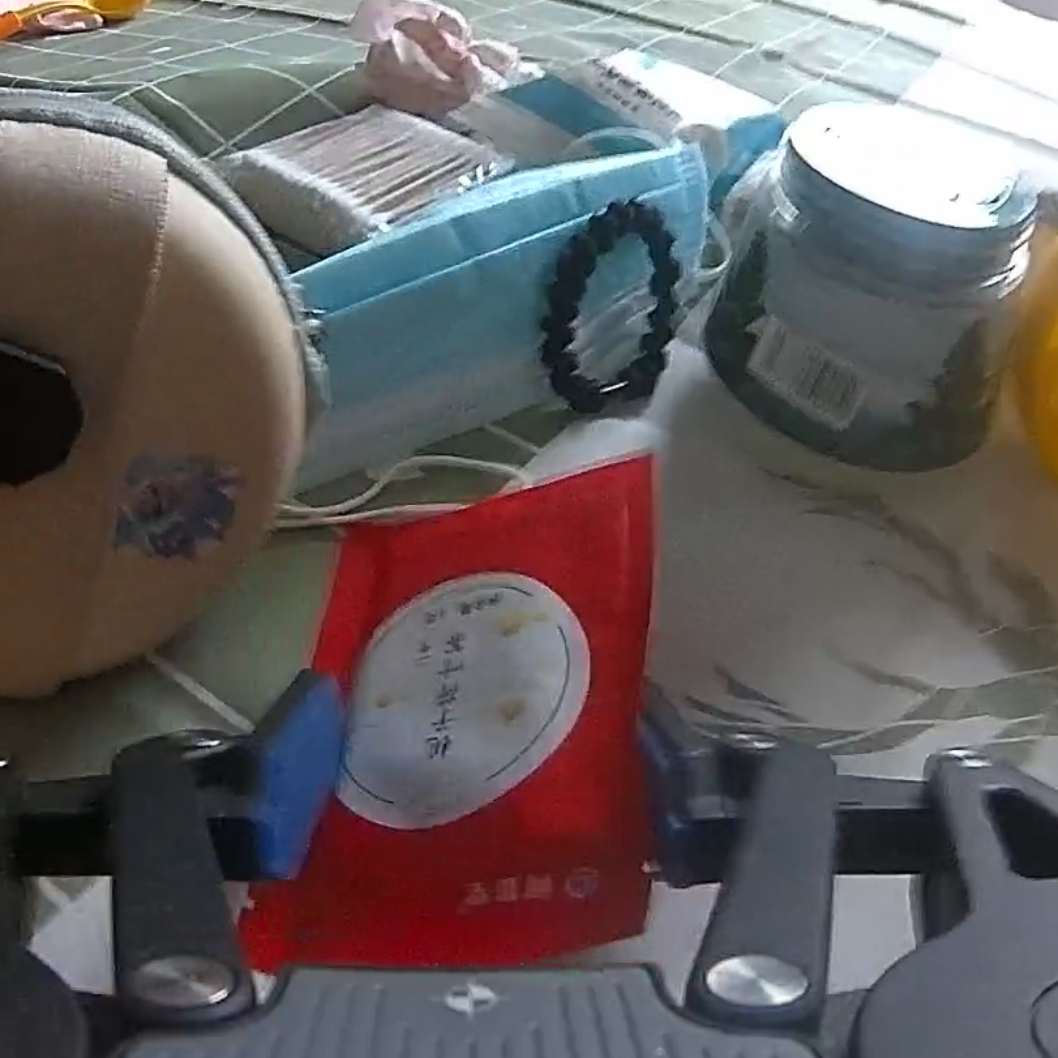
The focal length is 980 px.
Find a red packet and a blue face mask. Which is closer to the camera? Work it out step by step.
Red packet: pixel (482, 830), depth ≈ 12.1 cm
Blue face mask: pixel (431, 317), depth ≈ 21.2 cm
Depths: 12.1 < 21.2
Closer: red packet
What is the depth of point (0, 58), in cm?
45.4
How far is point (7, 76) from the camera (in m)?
0.420
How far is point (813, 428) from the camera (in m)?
0.227
